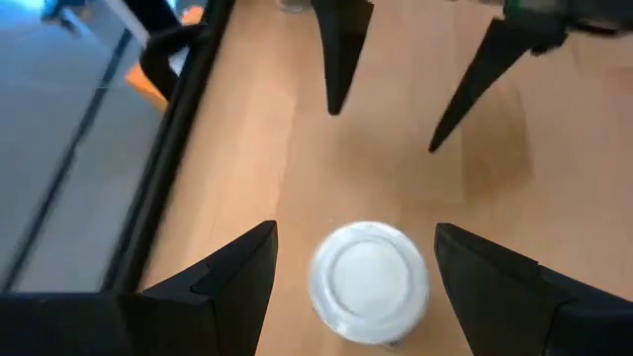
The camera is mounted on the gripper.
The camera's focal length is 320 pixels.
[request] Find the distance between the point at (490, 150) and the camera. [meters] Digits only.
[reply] 0.238
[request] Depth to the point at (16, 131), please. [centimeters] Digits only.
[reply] 167.5
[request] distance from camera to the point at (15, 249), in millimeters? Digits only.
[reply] 1361
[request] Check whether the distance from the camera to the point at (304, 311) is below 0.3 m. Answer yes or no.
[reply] yes
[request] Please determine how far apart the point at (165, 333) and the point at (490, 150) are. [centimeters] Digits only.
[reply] 24.7
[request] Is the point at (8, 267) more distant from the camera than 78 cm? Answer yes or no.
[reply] yes
